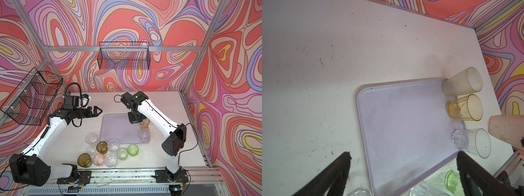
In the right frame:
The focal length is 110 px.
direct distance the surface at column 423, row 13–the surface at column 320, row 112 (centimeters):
53.3
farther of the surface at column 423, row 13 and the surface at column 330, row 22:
surface at column 423, row 13
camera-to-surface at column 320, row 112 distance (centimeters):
26.2
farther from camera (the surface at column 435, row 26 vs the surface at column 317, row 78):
surface at column 435, row 26
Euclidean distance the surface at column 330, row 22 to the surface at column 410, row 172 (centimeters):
44.2
